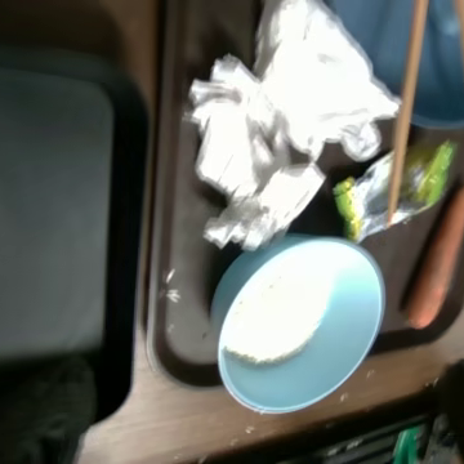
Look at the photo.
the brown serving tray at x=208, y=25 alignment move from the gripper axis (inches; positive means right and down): -1.2, -2.9
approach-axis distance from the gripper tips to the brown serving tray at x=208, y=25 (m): 0.182
